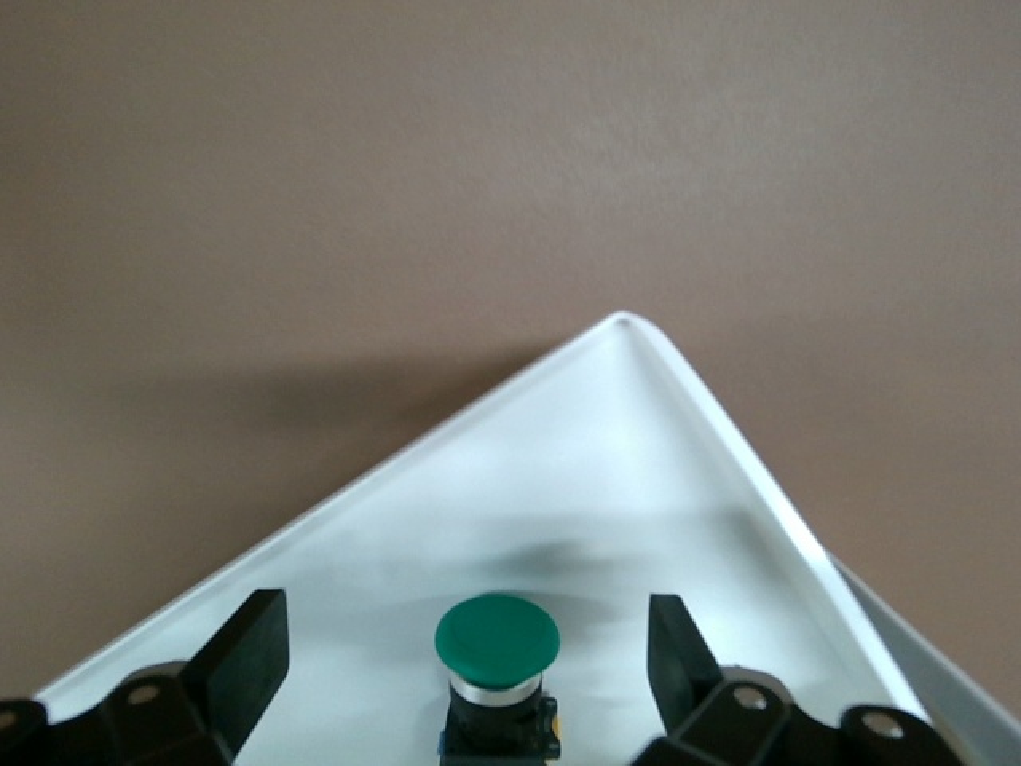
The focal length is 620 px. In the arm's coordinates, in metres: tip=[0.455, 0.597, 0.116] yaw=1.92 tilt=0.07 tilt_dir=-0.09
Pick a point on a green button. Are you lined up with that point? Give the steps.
Green button: at (498, 639)
Going straight down, the gripper lands at: (482, 551)
Error right in the image ≈ 0.005 m
Error up in the image ≈ -0.021 m
Image right, in the arm's axes = (cos(yaw), sin(yaw)) = (cos(1.92), sin(1.92)) = (-0.342, 0.940)
Image up, in the arm's axes = (-sin(yaw), cos(yaw)) = (-0.940, -0.342)
Move = error right * image right + error up * image up = 0.005 * (-0.342, 0.940) + (-0.021) * (-0.940, -0.342) = (0.018, 0.012) m
New position = tip + move = (0.455, 0.597) + (0.018, 0.012) = (0.473, 0.609) m
Length of the move = sqrt(0.018^2 + 0.012^2) = 0.022 m
Lined up (within 0.02 m)? 0.022 >= 0.02, so no
